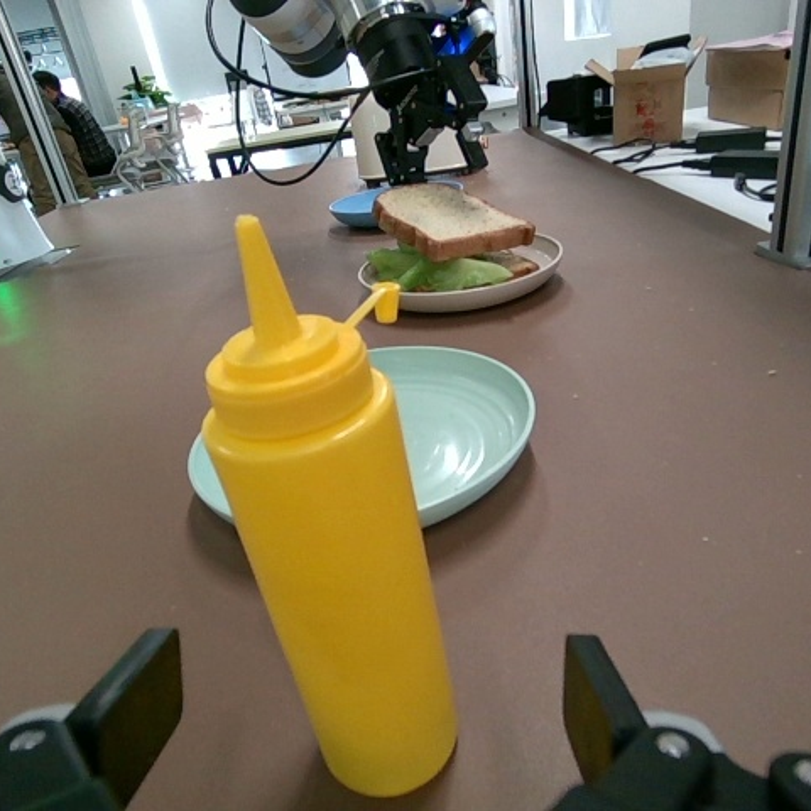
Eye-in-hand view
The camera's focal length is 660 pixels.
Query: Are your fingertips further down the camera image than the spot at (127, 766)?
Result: No.
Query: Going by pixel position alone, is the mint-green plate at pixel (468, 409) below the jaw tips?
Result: No.
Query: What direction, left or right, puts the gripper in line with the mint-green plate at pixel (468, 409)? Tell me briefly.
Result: Pretty sure it's right.
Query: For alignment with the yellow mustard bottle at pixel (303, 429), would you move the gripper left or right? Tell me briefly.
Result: left
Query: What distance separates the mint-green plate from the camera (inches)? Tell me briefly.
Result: Roughly 15.9 in.
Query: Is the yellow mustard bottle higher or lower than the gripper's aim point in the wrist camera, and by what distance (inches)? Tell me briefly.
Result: Roughly 2.2 in up.
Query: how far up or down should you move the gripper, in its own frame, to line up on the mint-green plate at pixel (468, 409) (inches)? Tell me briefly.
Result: Go 1.2 in up.
